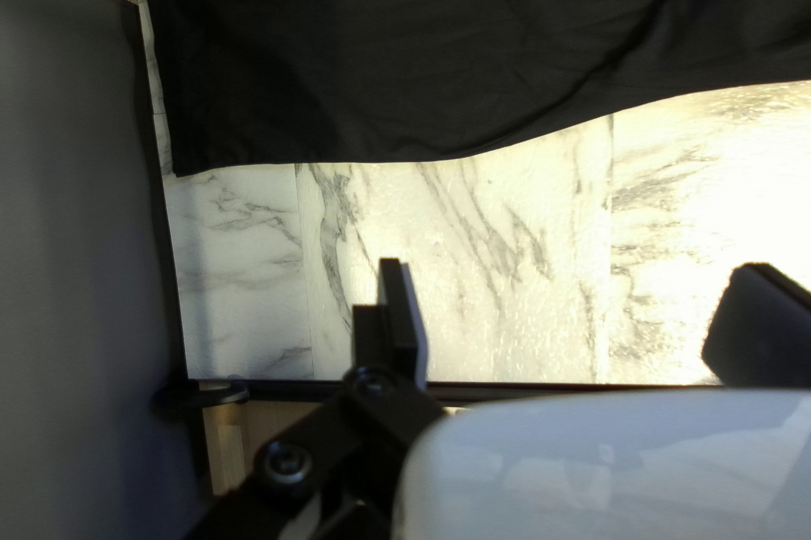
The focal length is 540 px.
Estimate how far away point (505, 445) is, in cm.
7.1
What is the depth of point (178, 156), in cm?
59.2
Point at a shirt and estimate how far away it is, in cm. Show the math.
Pixel: (451, 90)
Endpoints: (163, 87), (726, 87)
Span in the image = 726 − 163 = 563 px
Actual span ≈ 53.6 cm
Distance from the camera = focal length × actual span / span in the image = 540 × 53.6 / 563 = 51.4 cm
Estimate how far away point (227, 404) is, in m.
0.656
